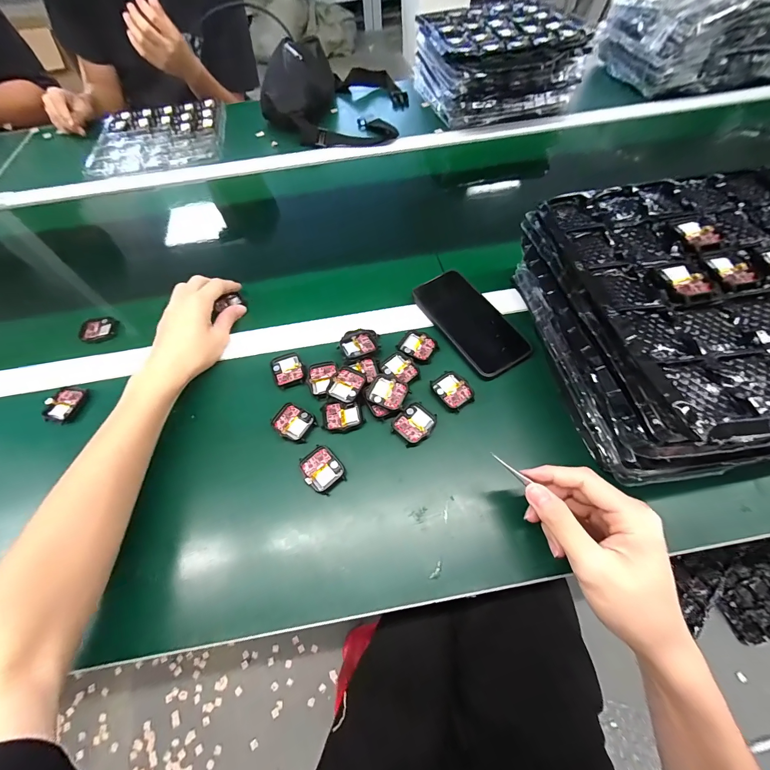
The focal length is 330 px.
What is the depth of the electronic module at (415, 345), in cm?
41.5
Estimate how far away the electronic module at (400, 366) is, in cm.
39.8
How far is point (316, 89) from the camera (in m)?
0.662
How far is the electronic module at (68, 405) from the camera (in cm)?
39.9
